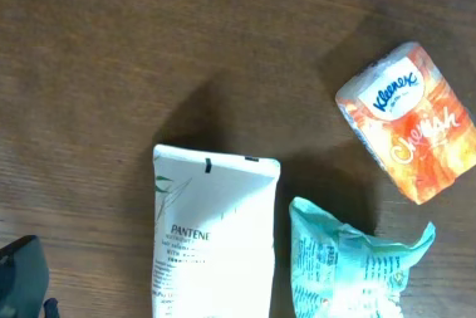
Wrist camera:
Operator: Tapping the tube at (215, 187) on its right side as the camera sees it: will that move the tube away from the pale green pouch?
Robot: Yes
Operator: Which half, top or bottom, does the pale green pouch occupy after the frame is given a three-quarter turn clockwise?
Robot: Top
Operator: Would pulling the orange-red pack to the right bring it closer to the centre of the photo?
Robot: No
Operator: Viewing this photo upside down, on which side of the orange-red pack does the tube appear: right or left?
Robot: Right
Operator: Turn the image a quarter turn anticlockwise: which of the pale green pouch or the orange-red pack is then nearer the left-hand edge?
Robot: The orange-red pack
